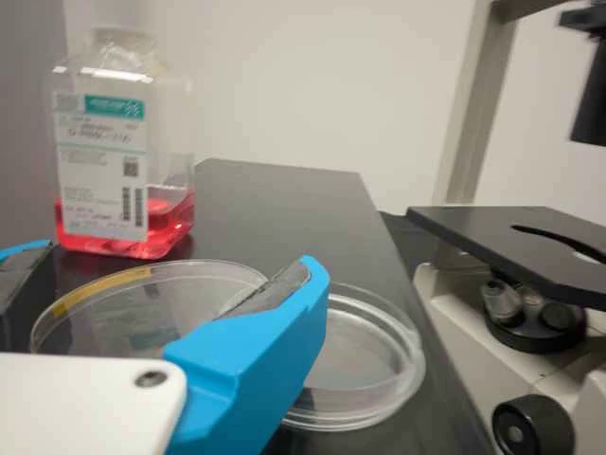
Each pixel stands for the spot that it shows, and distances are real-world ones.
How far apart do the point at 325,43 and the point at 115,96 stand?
0.958 metres

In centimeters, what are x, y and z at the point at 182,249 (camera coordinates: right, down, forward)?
(-9.3, 1.8, 31.8)

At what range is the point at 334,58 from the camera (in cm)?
111.4

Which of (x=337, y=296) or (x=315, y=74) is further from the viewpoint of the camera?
(x=315, y=74)

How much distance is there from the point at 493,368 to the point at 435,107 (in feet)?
3.074

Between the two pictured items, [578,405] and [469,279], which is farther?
[469,279]

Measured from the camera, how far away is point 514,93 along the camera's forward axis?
1.107 metres

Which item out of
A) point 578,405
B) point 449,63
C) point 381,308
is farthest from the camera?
point 449,63

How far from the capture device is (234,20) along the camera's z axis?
1.099 meters

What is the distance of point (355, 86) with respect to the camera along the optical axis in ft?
3.715

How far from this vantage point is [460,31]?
1086mm

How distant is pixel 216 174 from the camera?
59.9 cm

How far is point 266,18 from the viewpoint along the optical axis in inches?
43.09

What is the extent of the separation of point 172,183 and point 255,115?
92.0 cm

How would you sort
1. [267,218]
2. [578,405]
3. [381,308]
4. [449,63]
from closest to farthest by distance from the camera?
[381,308], [578,405], [267,218], [449,63]

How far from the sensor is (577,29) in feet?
0.924

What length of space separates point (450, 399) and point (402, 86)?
107.9 centimetres

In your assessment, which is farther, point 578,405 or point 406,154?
point 406,154

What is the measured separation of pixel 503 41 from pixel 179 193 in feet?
1.157

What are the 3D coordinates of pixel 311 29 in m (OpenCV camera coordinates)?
(0.020, -0.520, 1.097)

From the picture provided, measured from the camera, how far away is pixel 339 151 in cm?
118.6

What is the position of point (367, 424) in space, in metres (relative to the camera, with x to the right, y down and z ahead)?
(0.023, 0.072, 0.151)

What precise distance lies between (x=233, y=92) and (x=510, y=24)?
0.858 meters
